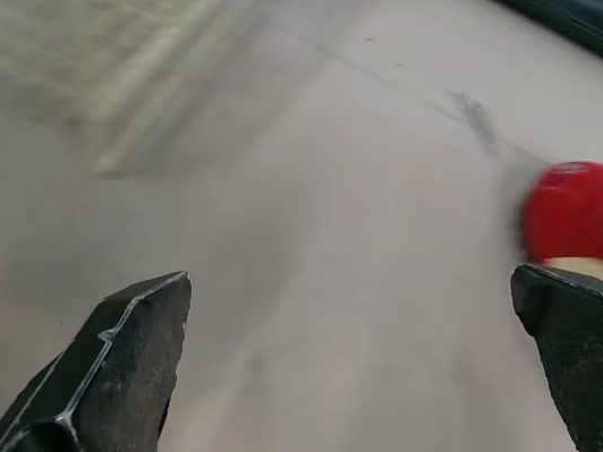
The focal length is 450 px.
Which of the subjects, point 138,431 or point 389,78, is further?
point 389,78

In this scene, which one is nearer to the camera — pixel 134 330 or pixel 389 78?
pixel 134 330

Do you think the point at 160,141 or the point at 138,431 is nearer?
the point at 138,431

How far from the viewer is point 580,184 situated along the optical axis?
0.211 meters

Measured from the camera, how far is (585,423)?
73mm

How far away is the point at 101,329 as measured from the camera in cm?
6.8

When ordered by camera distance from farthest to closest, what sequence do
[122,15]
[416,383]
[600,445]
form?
1. [122,15]
2. [416,383]
3. [600,445]

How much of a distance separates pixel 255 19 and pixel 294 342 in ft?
0.635

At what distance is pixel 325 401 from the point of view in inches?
6.06

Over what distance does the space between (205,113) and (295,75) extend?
63mm

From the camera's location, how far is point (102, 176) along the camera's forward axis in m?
0.178

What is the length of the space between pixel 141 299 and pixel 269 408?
0.088m

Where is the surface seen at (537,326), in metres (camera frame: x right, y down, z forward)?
(0.049, 0.021, 0.089)

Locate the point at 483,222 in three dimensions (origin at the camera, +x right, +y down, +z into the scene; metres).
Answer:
(0.094, -0.002, 0.223)

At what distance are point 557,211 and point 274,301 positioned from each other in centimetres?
14.5

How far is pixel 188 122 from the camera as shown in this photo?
204 millimetres

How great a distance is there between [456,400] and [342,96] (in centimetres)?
16.6

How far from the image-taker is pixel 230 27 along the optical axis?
0.250m

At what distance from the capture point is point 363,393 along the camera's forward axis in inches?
6.23

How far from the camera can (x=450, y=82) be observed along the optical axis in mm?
285

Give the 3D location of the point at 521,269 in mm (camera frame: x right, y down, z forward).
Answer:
(49, 9, 95)

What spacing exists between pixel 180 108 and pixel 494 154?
0.177 metres

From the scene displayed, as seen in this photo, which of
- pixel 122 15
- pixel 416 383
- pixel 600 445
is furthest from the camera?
pixel 122 15
